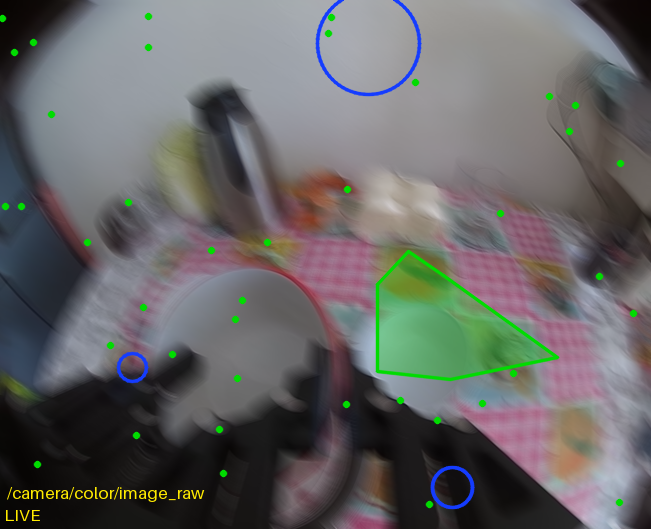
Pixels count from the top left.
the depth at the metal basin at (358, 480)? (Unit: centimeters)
14.8
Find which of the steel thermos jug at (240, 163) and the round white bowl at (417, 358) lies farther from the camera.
steel thermos jug
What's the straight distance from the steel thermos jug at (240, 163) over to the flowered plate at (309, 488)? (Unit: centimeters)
37.3
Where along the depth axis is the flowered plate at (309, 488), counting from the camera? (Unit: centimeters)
15.9
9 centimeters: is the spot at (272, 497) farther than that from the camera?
no
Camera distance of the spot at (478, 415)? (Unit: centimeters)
21.1
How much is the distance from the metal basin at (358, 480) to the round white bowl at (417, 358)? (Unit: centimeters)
13.8
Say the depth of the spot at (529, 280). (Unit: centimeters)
29.8
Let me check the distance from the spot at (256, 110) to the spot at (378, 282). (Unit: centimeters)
44.8
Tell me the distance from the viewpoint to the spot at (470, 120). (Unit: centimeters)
36.0
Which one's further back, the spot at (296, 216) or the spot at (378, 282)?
spot at (296, 216)
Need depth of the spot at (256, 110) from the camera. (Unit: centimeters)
42.7
